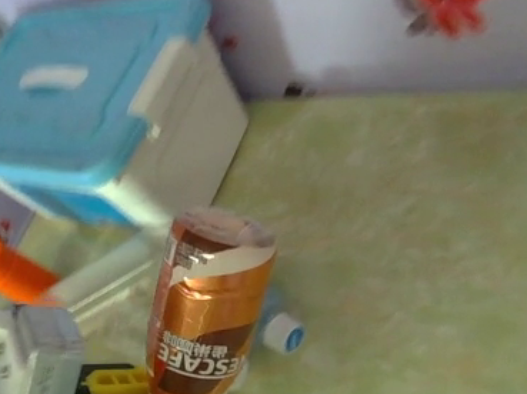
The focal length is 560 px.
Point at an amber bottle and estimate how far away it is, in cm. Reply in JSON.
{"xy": [210, 311], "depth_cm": 27.4}
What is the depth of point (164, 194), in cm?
57.3
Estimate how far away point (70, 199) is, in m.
0.635
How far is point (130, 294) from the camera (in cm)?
59.8
